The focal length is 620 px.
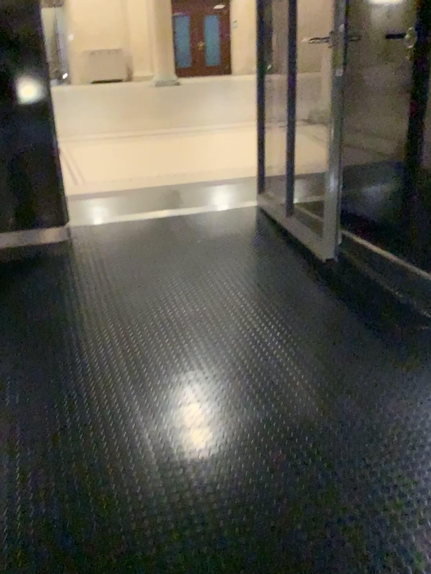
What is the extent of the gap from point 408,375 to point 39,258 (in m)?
2.09

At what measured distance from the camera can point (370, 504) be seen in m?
1.76

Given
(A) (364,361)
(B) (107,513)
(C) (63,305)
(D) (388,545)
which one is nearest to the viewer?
(D) (388,545)

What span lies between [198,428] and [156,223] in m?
2.46

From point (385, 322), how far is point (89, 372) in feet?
4.29

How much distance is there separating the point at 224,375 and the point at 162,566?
0.92 metres

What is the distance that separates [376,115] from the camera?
291 cm

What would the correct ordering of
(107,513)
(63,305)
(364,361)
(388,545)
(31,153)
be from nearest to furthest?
(388,545)
(107,513)
(364,361)
(63,305)
(31,153)

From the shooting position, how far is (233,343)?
8.60ft

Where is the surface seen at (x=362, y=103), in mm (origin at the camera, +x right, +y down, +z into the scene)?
(682, -855, 2943)

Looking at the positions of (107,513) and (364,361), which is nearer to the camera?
(107,513)

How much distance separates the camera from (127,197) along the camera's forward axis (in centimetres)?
459

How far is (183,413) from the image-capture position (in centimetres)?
219

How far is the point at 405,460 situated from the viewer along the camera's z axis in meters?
1.93

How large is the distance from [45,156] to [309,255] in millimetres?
1639

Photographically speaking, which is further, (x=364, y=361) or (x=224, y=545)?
(x=364, y=361)

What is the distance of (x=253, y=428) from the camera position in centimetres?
211

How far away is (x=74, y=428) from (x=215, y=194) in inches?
110

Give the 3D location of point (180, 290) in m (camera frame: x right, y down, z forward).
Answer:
(-0.18, 0.02, 3.12)

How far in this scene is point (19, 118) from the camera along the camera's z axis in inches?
138

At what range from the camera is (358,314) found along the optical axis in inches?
113

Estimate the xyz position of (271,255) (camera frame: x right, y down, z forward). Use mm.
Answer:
(317, -177, 3558)

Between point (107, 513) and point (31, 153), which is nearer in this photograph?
point (107, 513)
